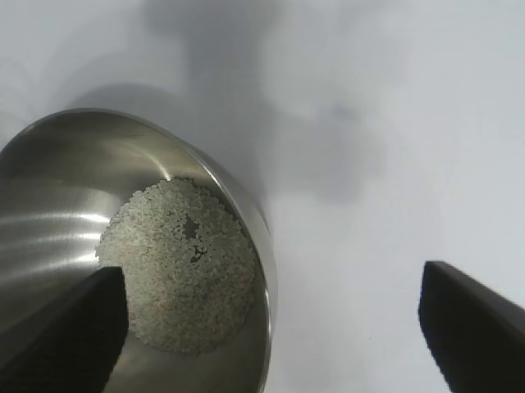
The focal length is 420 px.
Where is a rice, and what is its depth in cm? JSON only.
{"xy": [183, 251], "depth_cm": 31.0}
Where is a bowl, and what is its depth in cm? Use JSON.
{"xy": [77, 164], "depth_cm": 28.2}
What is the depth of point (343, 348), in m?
0.29
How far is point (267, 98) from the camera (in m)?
0.30
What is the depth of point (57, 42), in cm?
35.8
